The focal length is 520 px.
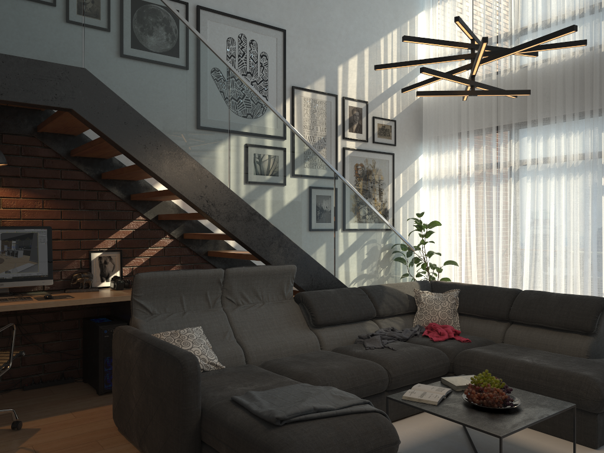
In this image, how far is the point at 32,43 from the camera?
10.3 ft

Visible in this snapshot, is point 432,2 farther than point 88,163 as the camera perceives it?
Yes

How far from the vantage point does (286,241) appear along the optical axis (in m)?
4.21

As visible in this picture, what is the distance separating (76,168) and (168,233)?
3.24 feet

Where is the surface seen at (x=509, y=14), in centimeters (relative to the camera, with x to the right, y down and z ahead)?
(240, -245, 604)

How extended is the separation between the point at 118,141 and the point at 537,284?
467 centimetres

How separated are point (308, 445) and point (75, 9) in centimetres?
292

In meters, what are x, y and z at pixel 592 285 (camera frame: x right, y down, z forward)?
(2.97, 0.60, 5.34)

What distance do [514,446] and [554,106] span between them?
3882 millimetres

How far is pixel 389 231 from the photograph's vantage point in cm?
500

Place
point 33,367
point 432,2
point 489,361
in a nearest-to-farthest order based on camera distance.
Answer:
1. point 489,361
2. point 33,367
3. point 432,2

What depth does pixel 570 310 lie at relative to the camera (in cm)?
383

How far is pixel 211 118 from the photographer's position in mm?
3854

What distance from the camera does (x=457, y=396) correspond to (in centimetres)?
288

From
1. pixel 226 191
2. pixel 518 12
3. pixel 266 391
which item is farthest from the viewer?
pixel 518 12

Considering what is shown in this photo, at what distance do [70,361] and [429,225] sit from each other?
4.28 m

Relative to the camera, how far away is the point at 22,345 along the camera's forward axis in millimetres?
4145

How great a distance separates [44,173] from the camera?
4.23 m

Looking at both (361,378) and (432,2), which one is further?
(432,2)

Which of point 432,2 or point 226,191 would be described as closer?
point 226,191

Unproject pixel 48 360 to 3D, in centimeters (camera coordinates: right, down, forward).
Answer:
(-206, 109, 425)

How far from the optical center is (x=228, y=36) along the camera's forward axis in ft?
17.2

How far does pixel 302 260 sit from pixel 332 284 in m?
0.39
